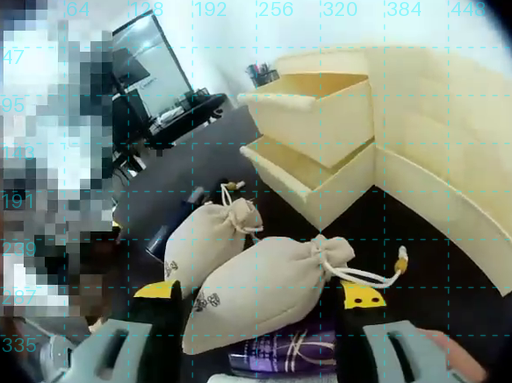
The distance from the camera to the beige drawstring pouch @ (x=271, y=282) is 9.5cm.
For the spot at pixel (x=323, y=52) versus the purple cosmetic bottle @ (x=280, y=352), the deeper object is the spot at pixel (x=323, y=52).
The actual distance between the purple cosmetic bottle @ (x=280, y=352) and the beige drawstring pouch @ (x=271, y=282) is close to 4.9cm.
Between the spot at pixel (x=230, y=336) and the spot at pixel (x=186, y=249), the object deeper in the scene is the spot at pixel (x=186, y=249).
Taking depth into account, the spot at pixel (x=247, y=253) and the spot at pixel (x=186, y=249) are 6.7cm apart.
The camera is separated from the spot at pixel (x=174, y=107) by 214.7cm.
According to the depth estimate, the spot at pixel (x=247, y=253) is 11.8cm from the camera.
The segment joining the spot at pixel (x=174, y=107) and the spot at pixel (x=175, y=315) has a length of 262.4cm.
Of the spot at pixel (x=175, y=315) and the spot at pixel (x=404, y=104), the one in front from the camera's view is the spot at pixel (x=175, y=315).
